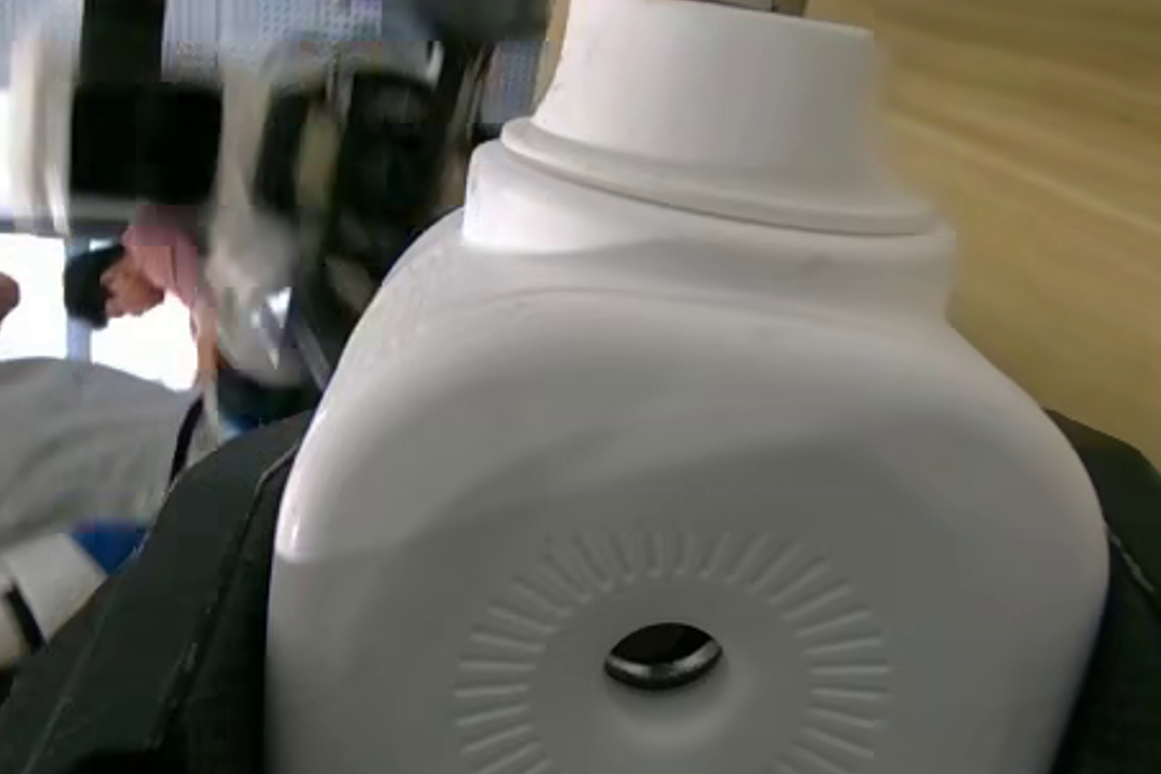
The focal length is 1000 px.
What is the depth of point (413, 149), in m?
0.245
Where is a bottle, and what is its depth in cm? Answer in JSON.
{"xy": [685, 603], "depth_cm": 6.7}
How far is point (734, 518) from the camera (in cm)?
6.4
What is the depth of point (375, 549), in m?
0.063
